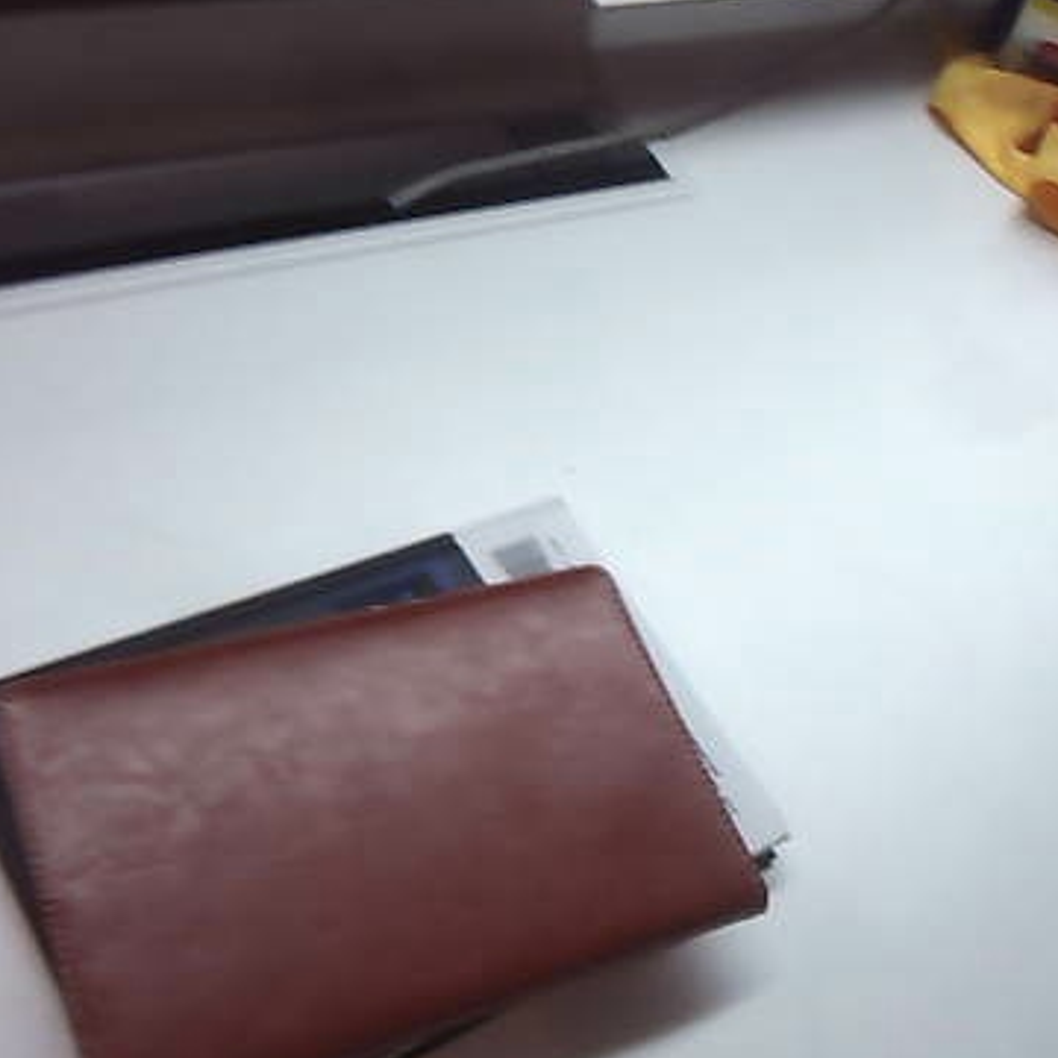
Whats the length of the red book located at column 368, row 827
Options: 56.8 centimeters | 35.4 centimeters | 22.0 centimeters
22.0 centimeters
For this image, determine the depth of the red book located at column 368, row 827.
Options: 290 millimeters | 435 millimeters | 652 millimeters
435 millimeters
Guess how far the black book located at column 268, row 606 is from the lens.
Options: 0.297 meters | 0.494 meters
0.494 meters
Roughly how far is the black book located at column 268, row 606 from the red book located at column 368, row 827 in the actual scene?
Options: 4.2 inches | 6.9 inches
4.2 inches
